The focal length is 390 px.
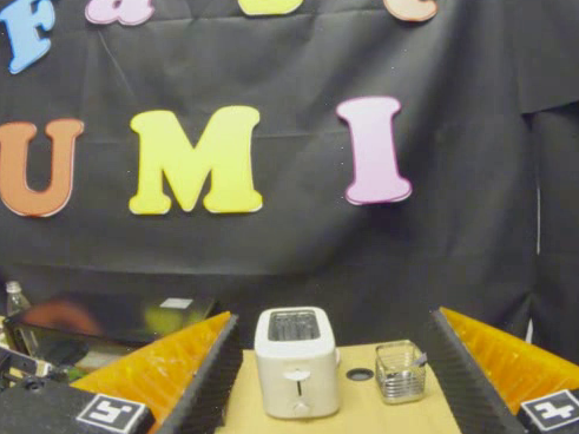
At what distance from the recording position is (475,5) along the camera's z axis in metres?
0.89

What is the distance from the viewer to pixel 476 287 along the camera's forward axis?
96.4cm

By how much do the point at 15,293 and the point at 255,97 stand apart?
81.1 centimetres

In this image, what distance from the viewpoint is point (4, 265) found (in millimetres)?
860

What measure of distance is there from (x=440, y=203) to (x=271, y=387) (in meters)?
0.71

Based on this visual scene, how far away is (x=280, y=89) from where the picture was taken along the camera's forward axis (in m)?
0.97

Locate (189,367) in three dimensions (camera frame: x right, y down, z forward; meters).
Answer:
(-0.034, 0.058, 0.116)

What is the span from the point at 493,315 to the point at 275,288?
631 millimetres

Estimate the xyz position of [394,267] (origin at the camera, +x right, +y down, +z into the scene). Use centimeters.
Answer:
(28.3, 16.0, 100.7)

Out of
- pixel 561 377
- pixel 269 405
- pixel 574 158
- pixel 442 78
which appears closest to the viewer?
pixel 561 377

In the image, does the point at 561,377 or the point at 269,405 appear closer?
the point at 561,377

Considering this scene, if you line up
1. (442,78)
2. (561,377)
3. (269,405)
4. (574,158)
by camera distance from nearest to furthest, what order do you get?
1. (561,377)
2. (269,405)
3. (574,158)
4. (442,78)

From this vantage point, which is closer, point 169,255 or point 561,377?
point 561,377

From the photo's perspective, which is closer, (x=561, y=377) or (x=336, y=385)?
(x=561, y=377)

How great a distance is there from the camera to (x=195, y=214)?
0.99 m

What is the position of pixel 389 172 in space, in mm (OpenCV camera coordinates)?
(263, -129, 970)

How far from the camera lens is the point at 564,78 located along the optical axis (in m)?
0.69

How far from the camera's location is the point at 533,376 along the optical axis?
89mm

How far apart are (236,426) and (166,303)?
0.30 meters

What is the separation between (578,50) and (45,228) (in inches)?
56.79

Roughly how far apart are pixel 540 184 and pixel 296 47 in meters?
0.81

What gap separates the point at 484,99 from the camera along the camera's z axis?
921 mm

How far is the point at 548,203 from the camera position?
0.84 m
